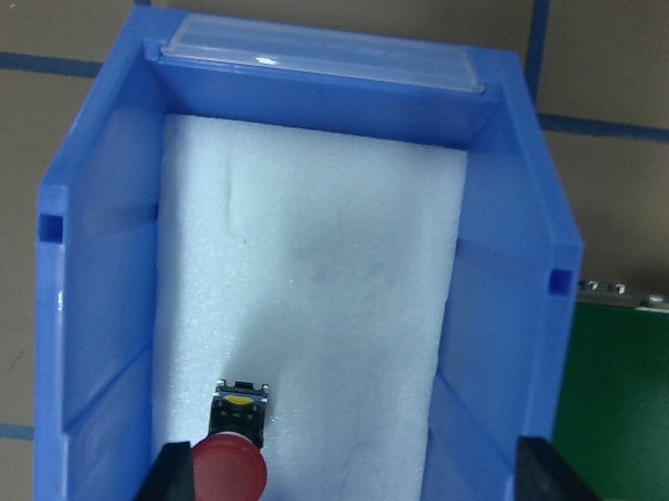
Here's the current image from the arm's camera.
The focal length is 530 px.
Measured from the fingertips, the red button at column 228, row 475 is 0.101 m away.
